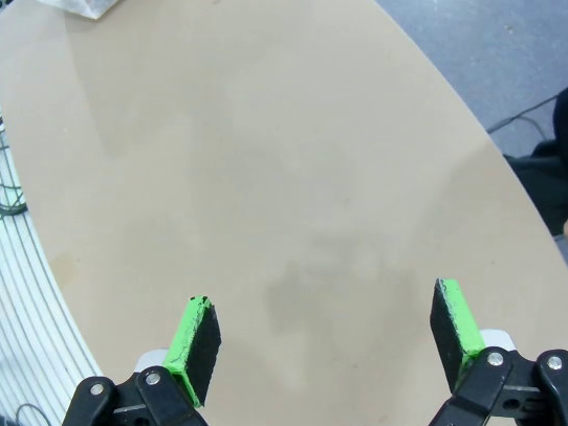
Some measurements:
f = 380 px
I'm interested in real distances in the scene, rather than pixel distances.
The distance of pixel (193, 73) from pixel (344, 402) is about 35.5 cm.
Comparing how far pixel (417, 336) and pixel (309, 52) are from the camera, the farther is pixel (309, 52).
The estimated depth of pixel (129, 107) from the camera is 37.9 cm.
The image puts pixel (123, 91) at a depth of 38.4 cm.
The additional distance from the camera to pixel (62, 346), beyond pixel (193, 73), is 9.5 cm.
